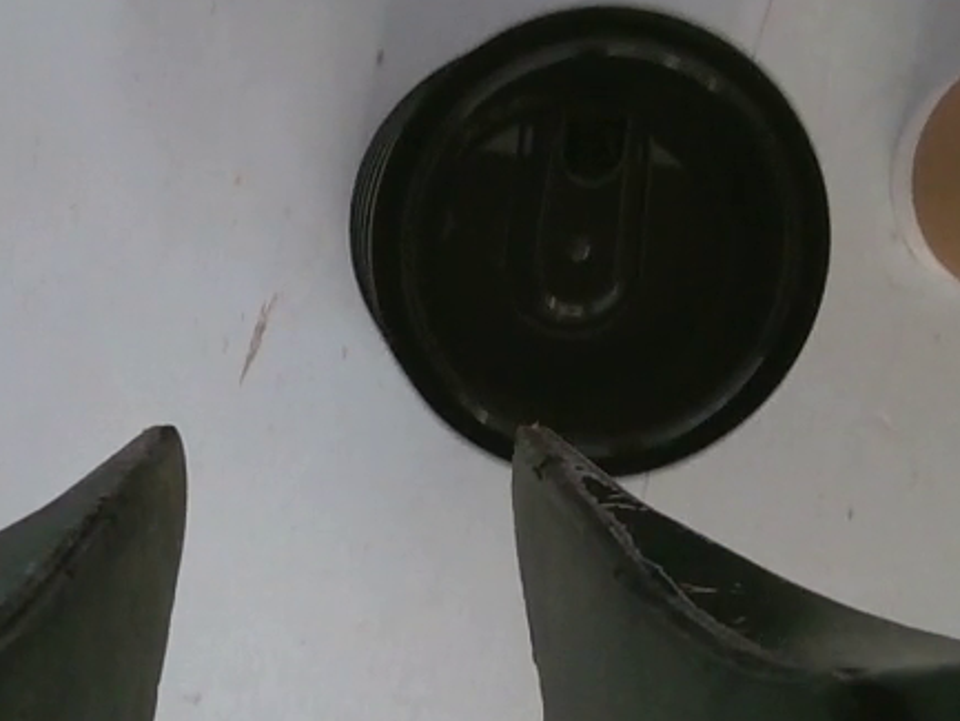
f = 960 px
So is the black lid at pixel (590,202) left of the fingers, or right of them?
It's right for the black lid at pixel (590,202).
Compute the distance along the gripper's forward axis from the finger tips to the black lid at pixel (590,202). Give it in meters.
0.07 meters along the approach axis.
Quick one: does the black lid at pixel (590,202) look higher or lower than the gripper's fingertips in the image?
In the image, the black lid at pixel (590,202) appears higher than the gripper's fingertips.
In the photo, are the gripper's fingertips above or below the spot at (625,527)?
The gripper's fingertips appear above the spot at (625,527) in the photo.
